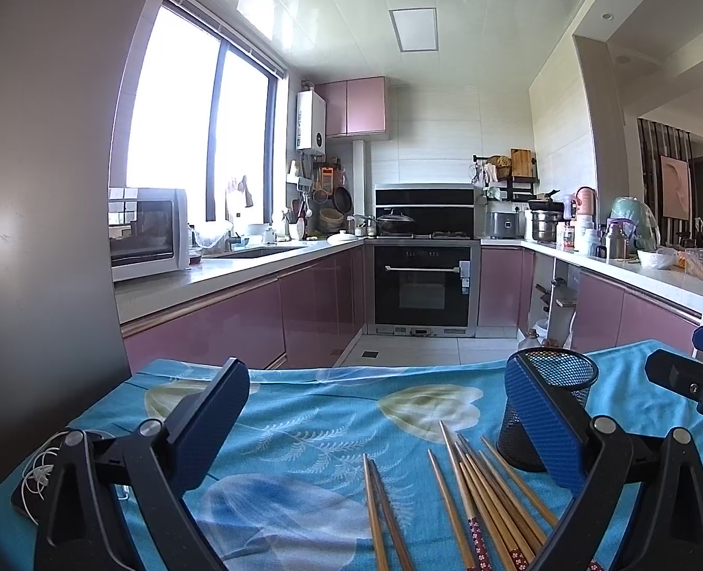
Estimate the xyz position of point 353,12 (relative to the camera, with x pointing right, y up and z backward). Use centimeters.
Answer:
(-2.8, 173.6, -148.2)

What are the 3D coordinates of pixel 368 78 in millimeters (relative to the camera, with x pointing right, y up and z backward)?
(124, 1918, -2518)

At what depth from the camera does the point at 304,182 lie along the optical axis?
2.53 metres

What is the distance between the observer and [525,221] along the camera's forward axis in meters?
2.37

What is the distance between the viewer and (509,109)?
2.47 m

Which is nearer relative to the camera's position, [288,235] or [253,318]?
[253,318]

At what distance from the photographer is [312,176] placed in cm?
274.4

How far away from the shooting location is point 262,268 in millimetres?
1096

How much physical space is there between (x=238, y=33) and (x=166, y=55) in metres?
0.65

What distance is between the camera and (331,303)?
1.86m

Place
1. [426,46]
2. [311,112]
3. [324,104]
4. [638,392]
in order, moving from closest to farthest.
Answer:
[638,392] < [426,46] < [311,112] < [324,104]

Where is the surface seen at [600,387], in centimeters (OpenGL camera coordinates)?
(34.5, -15.0, -32.9)

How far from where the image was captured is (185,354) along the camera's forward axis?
2.319 feet

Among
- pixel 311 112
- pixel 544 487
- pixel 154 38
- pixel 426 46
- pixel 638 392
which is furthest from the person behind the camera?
pixel 311 112

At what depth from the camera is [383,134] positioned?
8.898 feet

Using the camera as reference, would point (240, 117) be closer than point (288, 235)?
Yes

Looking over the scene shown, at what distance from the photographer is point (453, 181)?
276.9 cm

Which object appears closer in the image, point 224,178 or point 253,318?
point 253,318

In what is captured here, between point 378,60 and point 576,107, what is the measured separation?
1637mm

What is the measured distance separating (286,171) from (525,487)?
8.311 feet

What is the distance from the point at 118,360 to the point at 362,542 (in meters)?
0.47

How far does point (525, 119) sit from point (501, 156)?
0.51m

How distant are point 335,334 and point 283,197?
1167 mm
